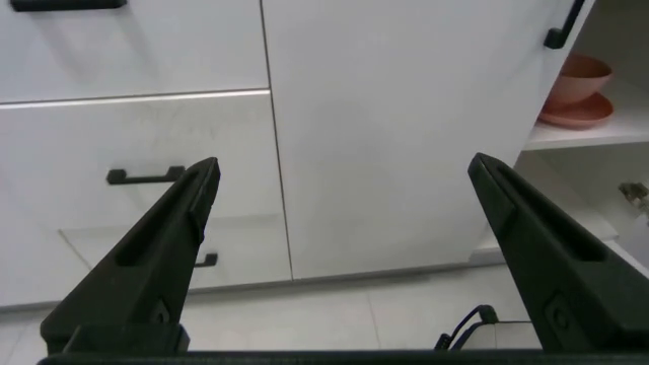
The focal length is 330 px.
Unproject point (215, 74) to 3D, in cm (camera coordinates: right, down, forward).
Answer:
(-13.0, -13.7, 39.4)

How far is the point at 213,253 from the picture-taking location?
0.61 meters

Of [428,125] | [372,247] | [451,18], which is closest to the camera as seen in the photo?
[451,18]

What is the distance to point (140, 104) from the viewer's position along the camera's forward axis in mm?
405

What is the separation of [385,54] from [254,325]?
0.60 meters

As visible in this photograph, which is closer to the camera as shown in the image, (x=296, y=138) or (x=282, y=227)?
(x=296, y=138)

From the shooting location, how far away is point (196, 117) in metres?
0.42

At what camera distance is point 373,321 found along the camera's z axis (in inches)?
28.93

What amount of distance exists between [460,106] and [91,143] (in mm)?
498

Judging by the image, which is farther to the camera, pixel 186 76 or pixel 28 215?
pixel 28 215

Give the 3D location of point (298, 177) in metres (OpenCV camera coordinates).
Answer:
(-0.041, -0.018, 0.508)

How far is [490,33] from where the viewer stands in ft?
1.31

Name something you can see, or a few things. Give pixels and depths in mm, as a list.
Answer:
- shut cupboard door (385,132): 474 mm

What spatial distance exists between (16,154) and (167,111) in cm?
22.2

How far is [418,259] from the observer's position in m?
0.70

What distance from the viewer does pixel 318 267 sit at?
26.35 inches

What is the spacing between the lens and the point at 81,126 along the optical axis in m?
0.42

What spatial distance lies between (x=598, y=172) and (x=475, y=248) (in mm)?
391
